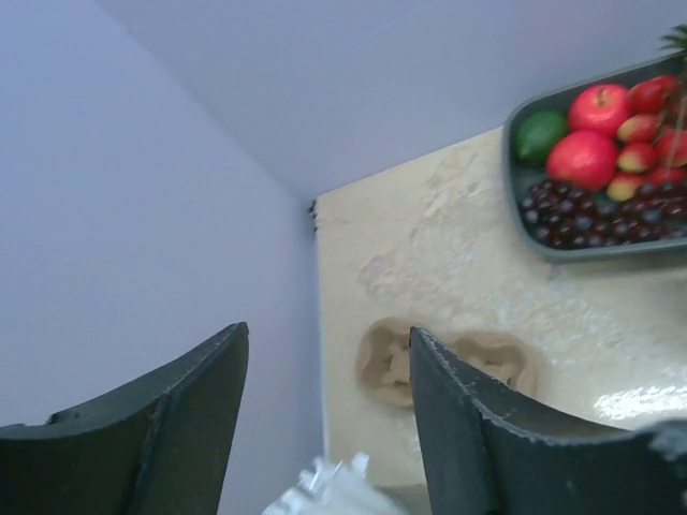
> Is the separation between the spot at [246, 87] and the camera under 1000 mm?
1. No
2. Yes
2
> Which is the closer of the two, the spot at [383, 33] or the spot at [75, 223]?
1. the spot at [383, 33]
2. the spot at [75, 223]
2
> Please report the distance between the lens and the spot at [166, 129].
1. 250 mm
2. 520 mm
2
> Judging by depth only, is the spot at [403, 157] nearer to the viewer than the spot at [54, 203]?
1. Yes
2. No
2
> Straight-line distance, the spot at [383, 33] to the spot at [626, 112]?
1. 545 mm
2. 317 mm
2
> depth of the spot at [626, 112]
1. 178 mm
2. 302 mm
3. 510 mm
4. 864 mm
3
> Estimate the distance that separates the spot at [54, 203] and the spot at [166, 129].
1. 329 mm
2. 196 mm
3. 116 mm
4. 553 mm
2
